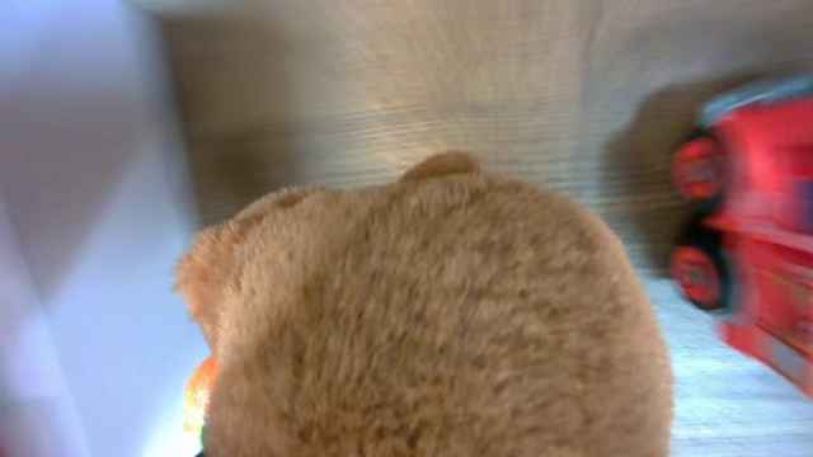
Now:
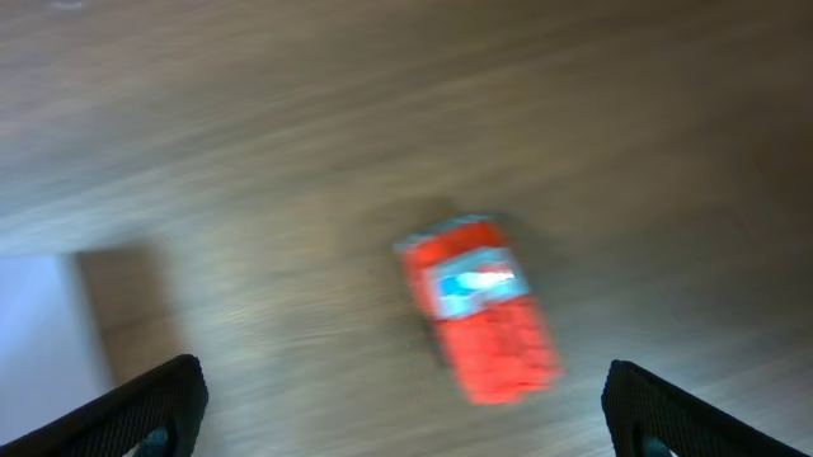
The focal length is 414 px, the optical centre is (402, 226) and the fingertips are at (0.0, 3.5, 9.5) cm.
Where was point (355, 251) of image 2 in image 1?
[606, 94]
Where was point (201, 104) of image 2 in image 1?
out of view
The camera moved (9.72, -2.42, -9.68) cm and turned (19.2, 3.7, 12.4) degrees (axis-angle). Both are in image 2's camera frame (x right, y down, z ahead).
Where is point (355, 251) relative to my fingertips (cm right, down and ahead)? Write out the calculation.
In image 1: (606, 94)
Lens distortion: small
Corrected for the turn = (606, 94) rotated by (-19.2, -3.7, -12.4) degrees = (547, 204)
Parallax in x = 547 - 355 = 192 px
Pixels from centre = 547 - 402 = 145 px
Depth = (focal length * move right - pixels from centre * move ahead) / parallax = (414 * 9.72 - 145 * (-9.68)) / 192 = (4024.08 - (-1403.6)) / 192 = 5427.68 / 192 = 28.3 cm
Right of the camera = (x - centre x) * depth / focal length = (355 - 402) * 28.3 / 414 = -3.2 cm
Down from the camera = (y - centre y) * depth / focal length = (251 - 226) * 28.3 / 414 = 1.7 cm
Offset = (right, down, depth) - fingertips = (-3.2, 1.7, 28.3) - (0.0, 3.5, 9.5) = (-3.2, -1.8, 18.8) cm
Would closing now pinch that exact spot? no
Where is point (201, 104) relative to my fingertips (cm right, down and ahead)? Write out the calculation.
In image 1: out of view, so can't triangulate
Depth ~ 28.5 cm
Right of the camera ~ -14.0 cm
Down from the camera ~ -8.5 cm
Offset = (right, down, depth) - fingertips = (-14.0, -8.5, 28.5) - (0.0, 3.5, 9.5) = (-14.0, -12.0, 19.0) cm
Would closing now pinch that exact spot? no
